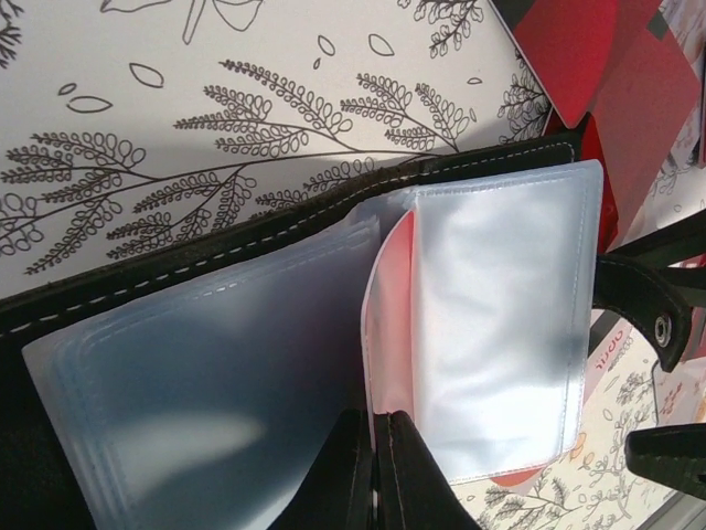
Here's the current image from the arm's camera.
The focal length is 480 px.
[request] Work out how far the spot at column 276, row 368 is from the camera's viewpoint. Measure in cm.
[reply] 10.1 cm
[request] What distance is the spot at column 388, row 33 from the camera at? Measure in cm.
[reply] 10.0 cm
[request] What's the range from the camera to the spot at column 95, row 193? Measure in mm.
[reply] 81 mm
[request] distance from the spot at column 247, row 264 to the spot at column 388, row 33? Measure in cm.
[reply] 5.7 cm
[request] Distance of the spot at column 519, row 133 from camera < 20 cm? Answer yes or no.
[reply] yes
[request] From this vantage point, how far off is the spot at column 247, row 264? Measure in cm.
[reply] 9.4 cm
